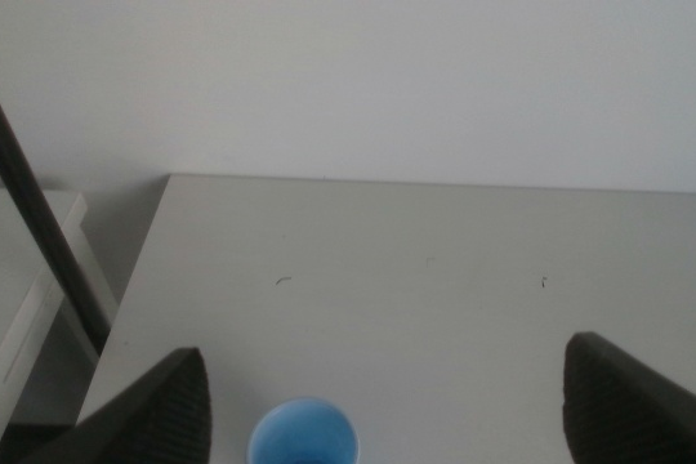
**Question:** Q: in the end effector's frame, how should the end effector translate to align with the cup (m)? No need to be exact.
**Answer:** left: 0.05; down: 0.21

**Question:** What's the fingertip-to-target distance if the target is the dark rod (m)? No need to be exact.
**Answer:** 0.39

